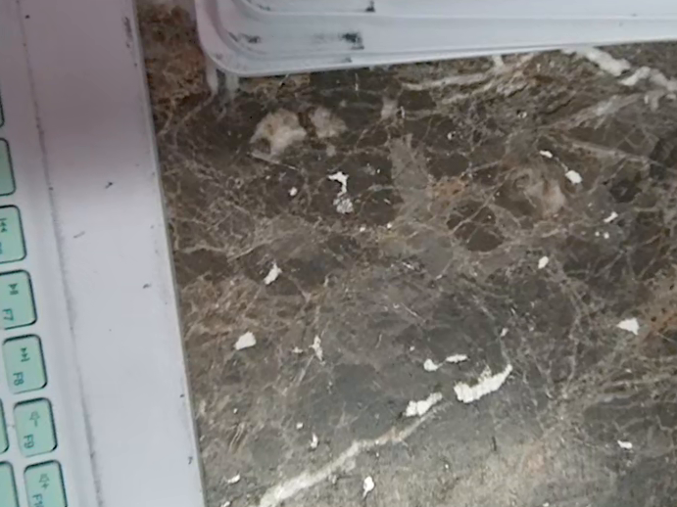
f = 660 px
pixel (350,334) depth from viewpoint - 21.1 centimeters
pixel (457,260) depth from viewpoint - 21.4 centimeters
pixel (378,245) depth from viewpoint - 20.9 centimeters
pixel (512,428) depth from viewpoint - 22.5 centimeters
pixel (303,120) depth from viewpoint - 20.0 centimeters
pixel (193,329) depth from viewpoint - 20.3 centimeters
